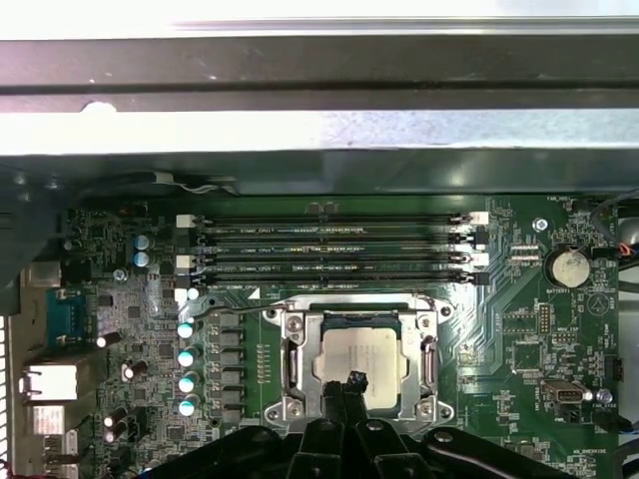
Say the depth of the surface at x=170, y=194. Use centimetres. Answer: 20.6
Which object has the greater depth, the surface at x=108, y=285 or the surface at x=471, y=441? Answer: surface at x=108, y=285
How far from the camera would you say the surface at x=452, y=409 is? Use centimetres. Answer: 21.7
